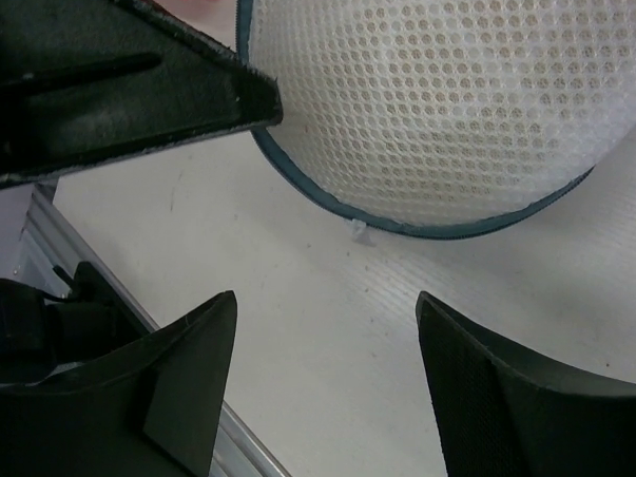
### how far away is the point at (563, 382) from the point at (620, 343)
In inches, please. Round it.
7 inches

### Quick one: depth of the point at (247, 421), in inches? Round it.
14 inches

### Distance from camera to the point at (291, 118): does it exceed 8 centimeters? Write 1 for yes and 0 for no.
1

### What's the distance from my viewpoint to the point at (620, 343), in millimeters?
202 millimeters

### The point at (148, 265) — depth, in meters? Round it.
0.45 meters

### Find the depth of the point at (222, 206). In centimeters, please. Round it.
38 centimeters

